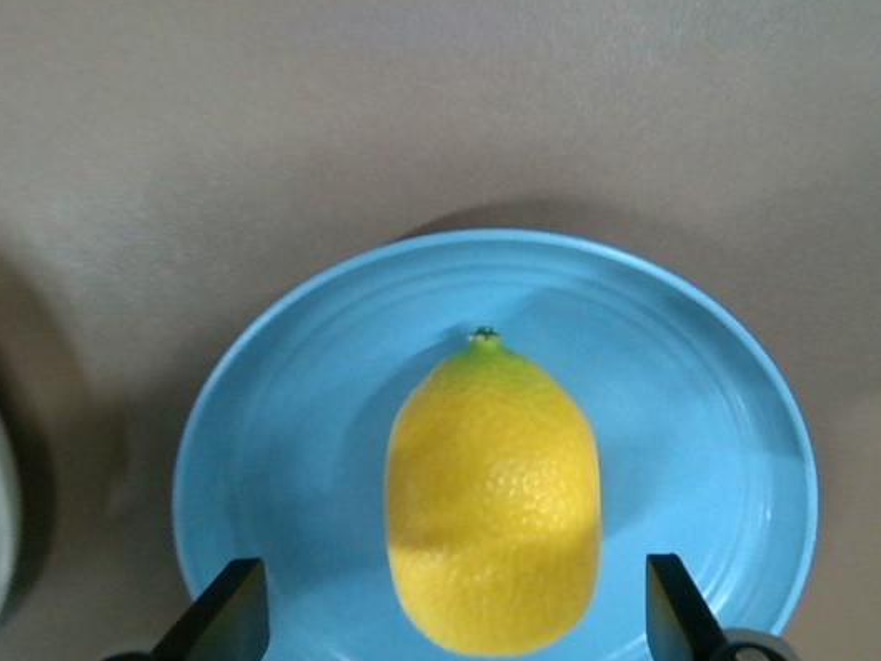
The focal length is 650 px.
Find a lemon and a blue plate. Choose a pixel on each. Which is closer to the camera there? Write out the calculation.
Lemon: at (492, 500), depth ≈ 16.1 cm
Blue plate: at (713, 430), depth ≈ 20.5 cm
Comparison: 16.1 < 20.5
Answer: lemon
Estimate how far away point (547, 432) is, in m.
0.17
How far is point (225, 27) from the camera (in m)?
0.18
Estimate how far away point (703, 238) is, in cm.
19.7
